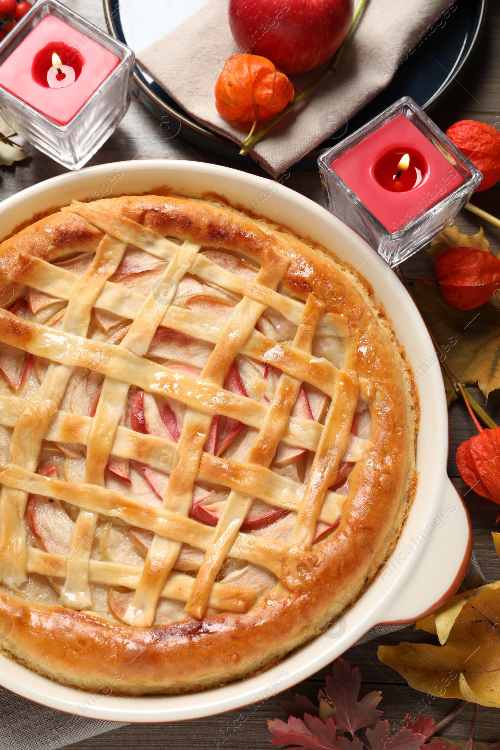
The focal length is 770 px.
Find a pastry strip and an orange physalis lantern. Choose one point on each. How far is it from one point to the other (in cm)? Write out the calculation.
Pastry strip: pixel (196, 442), depth ≈ 41.8 cm
Orange physalis lantern: pixel (251, 89), depth ≈ 45.3 cm
Difference in the image plane ≈ 20.7 cm
Depth difference = 45.3 - 41.8 = 3.5 cm
Total distance = √(difference in the image plane² + depth difference²) = √(20.7² + 3.5²) = 21.0 cm
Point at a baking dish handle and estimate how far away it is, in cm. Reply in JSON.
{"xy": [435, 563], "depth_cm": 43.7}
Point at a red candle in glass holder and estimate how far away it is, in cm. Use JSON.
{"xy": [398, 173], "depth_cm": 45.0}
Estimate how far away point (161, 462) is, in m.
0.419
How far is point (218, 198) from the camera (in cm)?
48.1
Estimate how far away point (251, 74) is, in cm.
45.2
